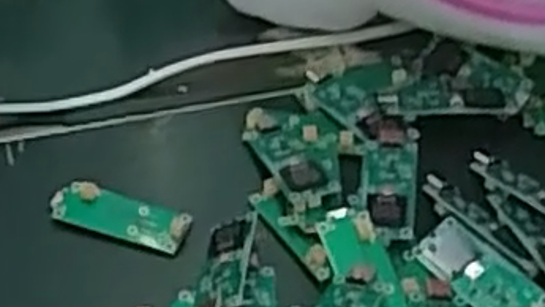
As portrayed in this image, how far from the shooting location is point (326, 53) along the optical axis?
0.44 metres

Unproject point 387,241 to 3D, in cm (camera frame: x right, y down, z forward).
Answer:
(3.9, 3.0, 36.5)

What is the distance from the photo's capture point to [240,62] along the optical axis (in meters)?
0.44

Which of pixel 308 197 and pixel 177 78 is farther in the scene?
pixel 177 78

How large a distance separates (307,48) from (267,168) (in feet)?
0.24

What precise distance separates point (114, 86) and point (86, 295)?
10.0 cm

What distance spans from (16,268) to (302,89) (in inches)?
5.24

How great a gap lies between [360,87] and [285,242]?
0.08 metres

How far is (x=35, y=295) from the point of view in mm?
364

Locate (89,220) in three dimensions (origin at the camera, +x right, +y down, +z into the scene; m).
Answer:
(-0.066, 0.024, 0.381)

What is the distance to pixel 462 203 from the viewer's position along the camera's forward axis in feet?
1.24

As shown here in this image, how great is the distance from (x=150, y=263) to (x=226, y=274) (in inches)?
1.31

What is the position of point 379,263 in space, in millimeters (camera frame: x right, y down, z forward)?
(35, 36, 353)

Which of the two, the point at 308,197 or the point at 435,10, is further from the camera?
the point at 435,10

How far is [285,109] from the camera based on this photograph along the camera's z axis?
423mm

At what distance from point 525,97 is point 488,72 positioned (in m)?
0.02

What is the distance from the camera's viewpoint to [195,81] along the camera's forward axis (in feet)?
1.42

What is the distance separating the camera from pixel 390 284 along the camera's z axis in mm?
350

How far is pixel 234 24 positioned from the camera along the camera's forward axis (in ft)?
1.49

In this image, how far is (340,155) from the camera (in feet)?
1.30
